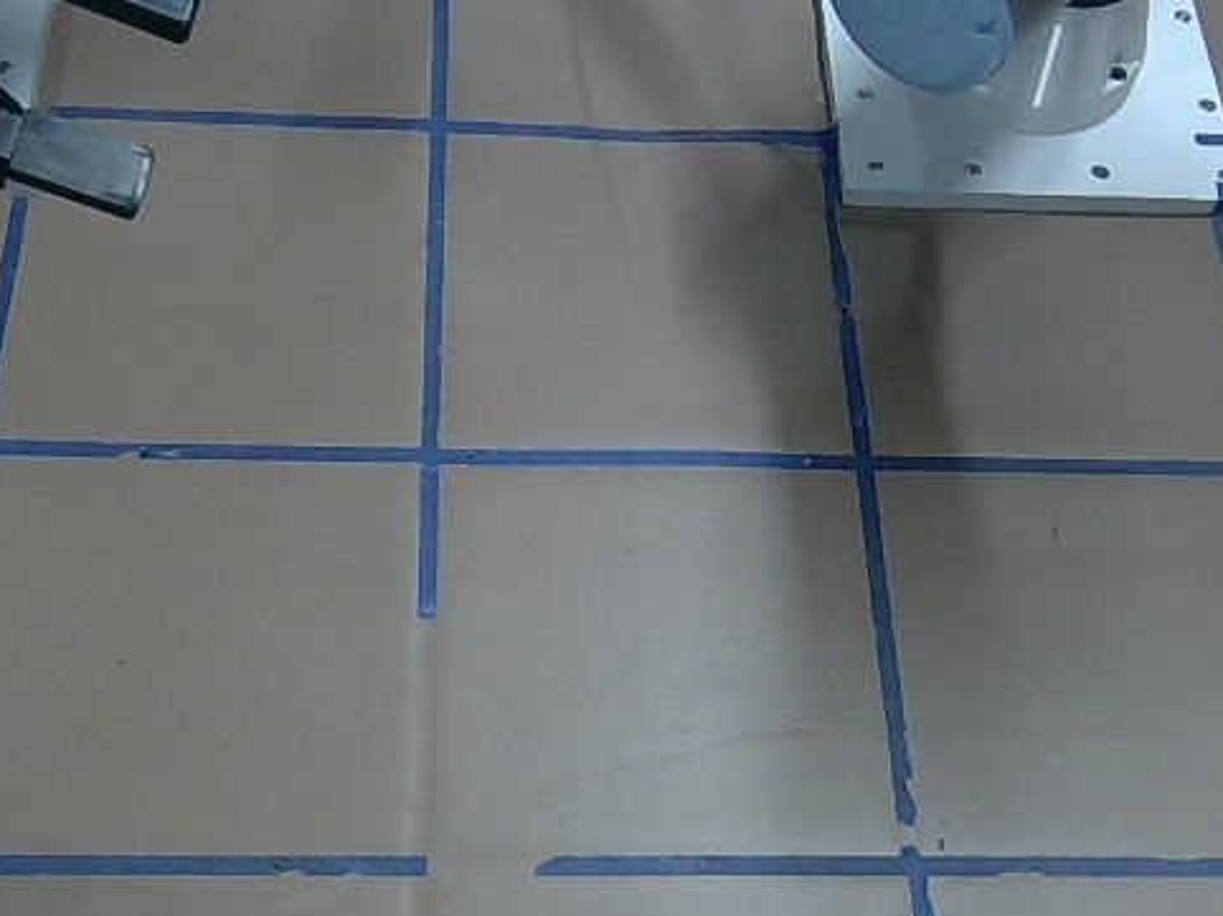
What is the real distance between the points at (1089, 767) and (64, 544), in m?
0.545
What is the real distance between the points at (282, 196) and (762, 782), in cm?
45.8
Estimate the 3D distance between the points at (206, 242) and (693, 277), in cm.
28.7
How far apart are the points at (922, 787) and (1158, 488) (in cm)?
23.9
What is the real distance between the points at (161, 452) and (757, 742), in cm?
35.8
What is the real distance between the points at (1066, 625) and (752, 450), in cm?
19.4
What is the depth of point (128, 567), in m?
0.931
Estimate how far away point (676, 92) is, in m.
1.106
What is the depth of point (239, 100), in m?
1.093
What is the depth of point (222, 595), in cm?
92.4
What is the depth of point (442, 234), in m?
1.042
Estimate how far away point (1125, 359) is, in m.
1.031
